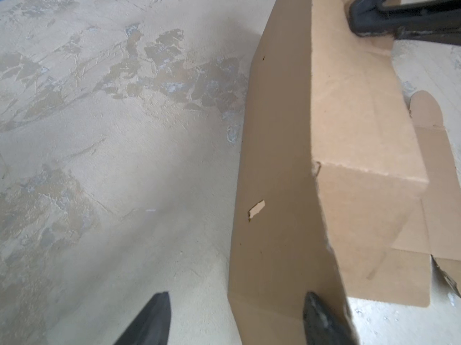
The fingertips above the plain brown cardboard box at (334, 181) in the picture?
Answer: No
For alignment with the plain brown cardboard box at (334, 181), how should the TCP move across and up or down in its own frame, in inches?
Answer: Right 1.6 in, up 1.5 in
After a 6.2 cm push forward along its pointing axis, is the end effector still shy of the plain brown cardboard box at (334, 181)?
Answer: No
